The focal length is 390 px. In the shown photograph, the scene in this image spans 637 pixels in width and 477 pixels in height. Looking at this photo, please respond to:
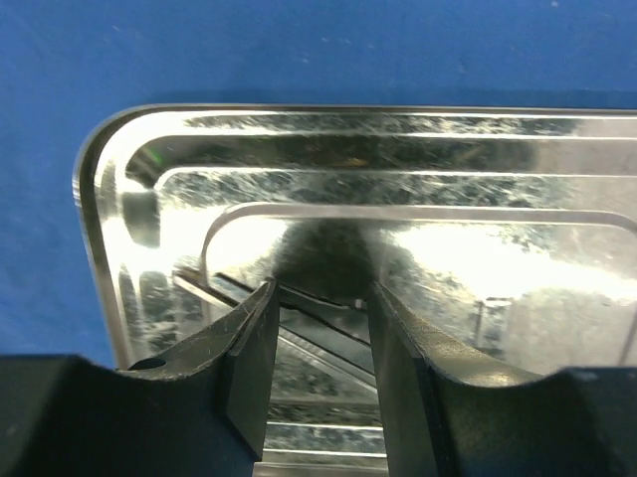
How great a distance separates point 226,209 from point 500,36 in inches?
4.09

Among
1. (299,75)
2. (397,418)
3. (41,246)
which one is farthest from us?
(41,246)

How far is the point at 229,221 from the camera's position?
14.2 cm

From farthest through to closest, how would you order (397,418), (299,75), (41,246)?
(41,246), (299,75), (397,418)

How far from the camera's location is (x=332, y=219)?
14.0 cm

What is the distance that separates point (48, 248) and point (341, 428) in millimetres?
144

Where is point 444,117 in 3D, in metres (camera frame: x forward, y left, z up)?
(0.125, -0.038, 0.041)

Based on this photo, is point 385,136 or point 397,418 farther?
point 385,136

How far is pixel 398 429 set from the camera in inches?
3.47

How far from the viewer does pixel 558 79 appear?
119mm

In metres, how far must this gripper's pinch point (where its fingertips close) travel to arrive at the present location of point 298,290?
0.010

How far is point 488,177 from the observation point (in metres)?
0.132

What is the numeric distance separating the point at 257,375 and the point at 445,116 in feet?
0.318

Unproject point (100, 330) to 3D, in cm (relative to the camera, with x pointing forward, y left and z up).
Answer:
(16.4, 9.6, -3.6)

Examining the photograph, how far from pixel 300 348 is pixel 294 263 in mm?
39

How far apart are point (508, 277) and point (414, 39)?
9.0cm

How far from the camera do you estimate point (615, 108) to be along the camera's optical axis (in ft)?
0.399

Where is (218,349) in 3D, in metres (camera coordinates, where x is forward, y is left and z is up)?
(0.082, 0.023, -0.022)

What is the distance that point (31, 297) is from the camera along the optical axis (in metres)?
0.159

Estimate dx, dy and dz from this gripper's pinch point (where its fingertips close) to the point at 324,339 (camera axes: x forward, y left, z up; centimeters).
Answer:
(1.1, -0.1, -2.1)

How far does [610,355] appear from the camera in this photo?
0.156 meters

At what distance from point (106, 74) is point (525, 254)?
0.512ft

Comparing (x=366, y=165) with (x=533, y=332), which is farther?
(x=533, y=332)

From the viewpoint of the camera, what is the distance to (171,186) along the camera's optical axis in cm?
13.8

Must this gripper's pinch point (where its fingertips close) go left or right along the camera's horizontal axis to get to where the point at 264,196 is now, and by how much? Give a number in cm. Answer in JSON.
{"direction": "left", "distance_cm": 2.0}

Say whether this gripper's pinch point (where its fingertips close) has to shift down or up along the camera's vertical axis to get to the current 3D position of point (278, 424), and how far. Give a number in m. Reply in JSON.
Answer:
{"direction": "down", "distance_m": 0.065}

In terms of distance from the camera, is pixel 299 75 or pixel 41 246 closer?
pixel 299 75
